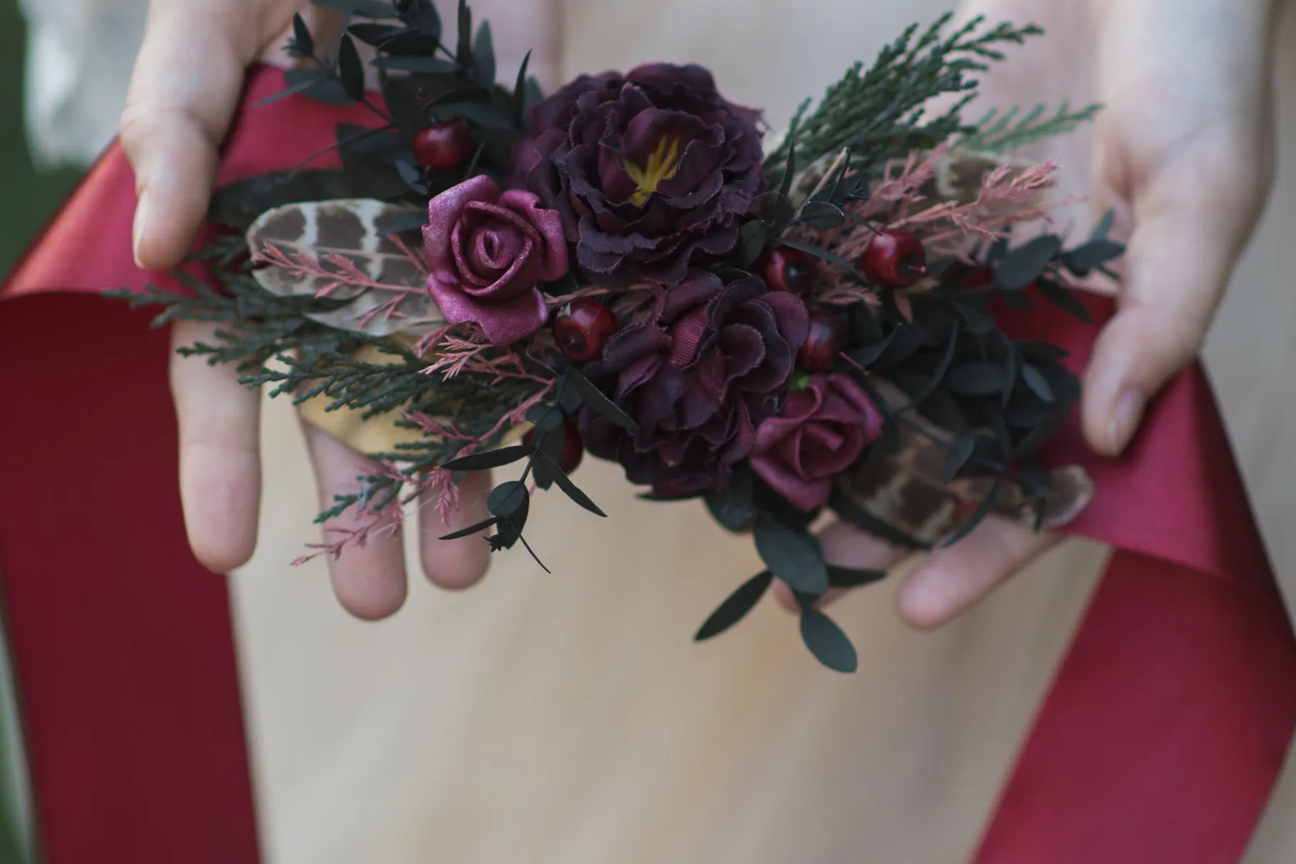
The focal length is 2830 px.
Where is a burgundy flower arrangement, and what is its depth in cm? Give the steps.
Location: (659, 288)
Endpoints: (216, 213), (1056, 355)
Size in pixels = sqrt((1056 - 216)**2 + (355 - 213)**2) = 852 px
Actual size ~ 15.3 cm
Depth = focal length * actual size / size in pixels = 2830 * 15.3 / 852 = 50.8 cm
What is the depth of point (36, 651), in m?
0.592
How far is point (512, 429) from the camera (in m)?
0.509
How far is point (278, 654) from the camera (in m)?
0.709
